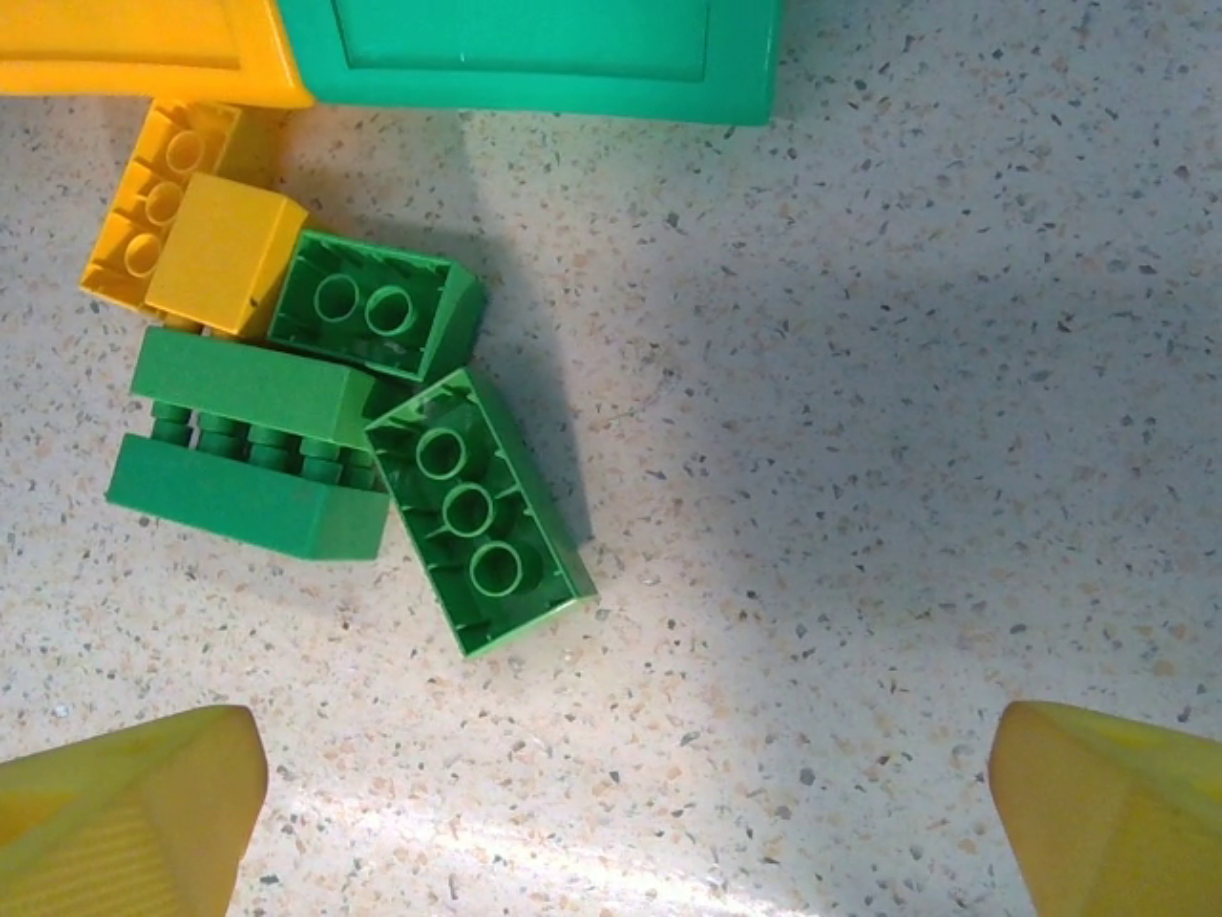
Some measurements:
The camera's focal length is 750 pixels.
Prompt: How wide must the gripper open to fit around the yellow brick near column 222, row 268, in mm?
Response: approx. 33mm

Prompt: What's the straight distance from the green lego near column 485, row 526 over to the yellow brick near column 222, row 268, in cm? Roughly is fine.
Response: approx. 10cm

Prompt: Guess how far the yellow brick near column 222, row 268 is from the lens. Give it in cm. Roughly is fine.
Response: approx. 19cm

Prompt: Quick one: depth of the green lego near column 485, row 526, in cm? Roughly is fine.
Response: approx. 18cm

